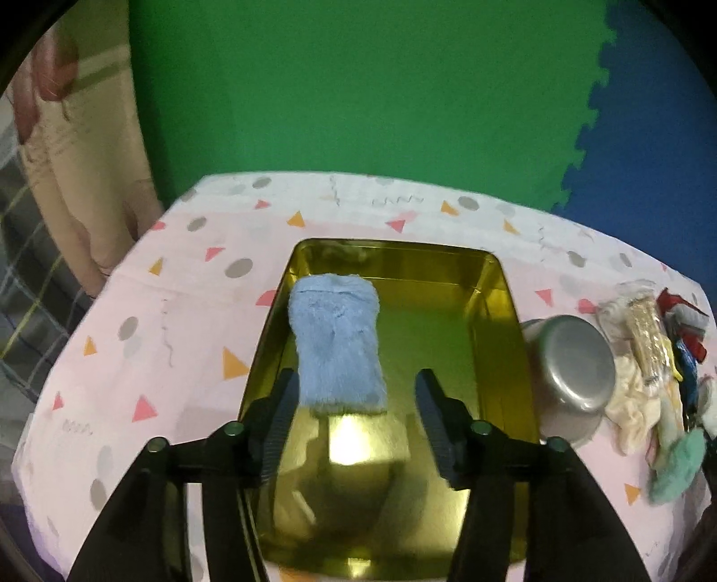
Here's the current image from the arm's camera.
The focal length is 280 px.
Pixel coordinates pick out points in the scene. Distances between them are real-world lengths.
d(pixel x=282, y=389, pixel x=229, y=158)	47.6 cm
shallower of pixel x=262, y=198 and the blue cloth at x=339, y=345	The blue cloth at x=339, y=345
sensor-to-gold tray at x=502, y=323 distance	19.3 cm
sensor-to-pixel x=495, y=453 distance	6.5 cm
pixel x=231, y=193 ↔ the gold tray at x=502, y=323 distance	40.6 cm
pixel x=556, y=173 farther than pixel x=282, y=389 by	20.1 cm
depth at pixel x=231, y=193	37.8 cm
viewer distance to pixel x=229, y=158	41.3 cm
